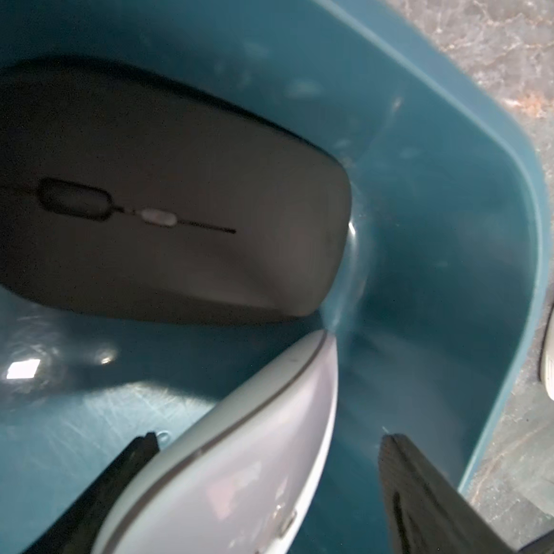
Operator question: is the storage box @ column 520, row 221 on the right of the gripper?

yes

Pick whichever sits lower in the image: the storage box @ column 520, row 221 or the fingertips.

the fingertips

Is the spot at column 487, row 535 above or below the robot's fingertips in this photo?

below

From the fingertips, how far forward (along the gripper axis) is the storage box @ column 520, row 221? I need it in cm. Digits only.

1.8

